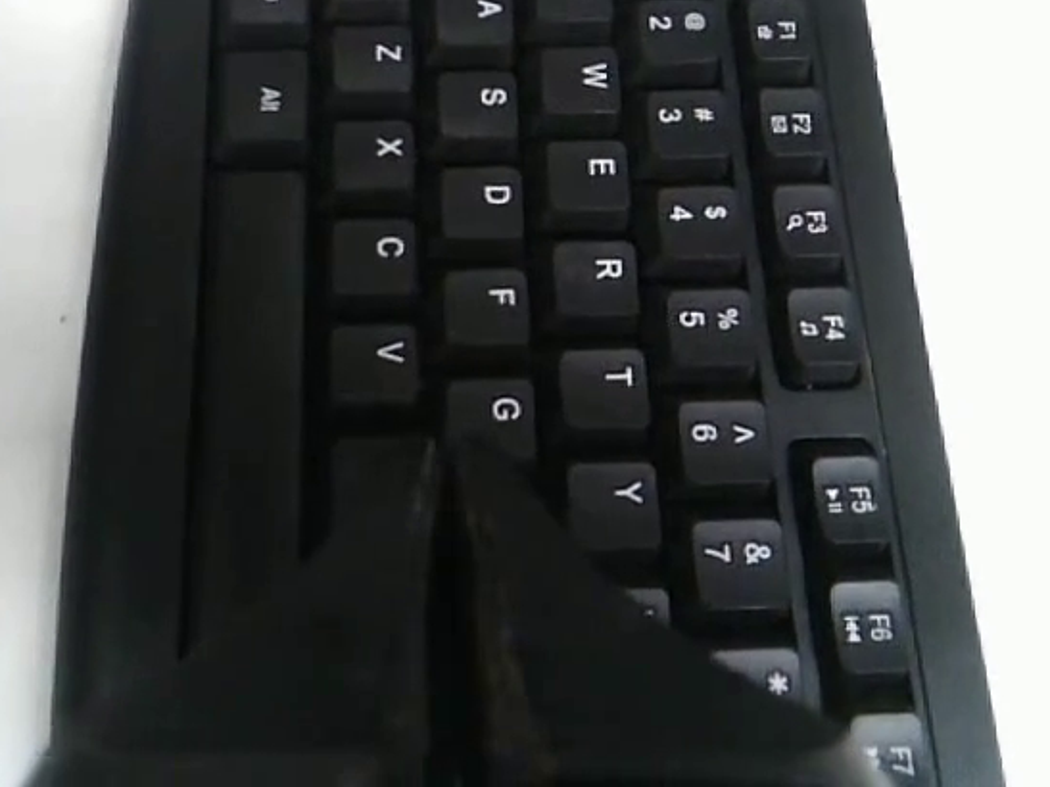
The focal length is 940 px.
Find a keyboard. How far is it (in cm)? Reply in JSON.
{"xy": [501, 154], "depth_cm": 17.0}
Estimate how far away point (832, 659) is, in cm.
14.5
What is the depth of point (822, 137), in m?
0.171
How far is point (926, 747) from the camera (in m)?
0.142
